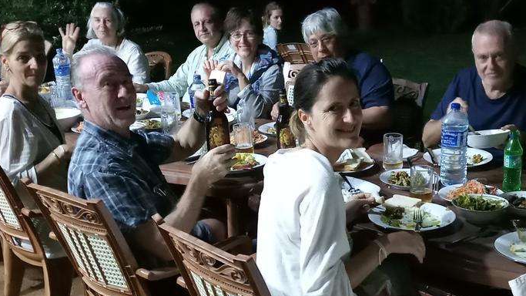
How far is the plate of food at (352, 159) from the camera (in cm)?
325.8
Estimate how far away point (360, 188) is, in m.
2.912
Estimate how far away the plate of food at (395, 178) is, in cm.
299.6
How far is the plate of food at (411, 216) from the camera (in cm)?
259.6
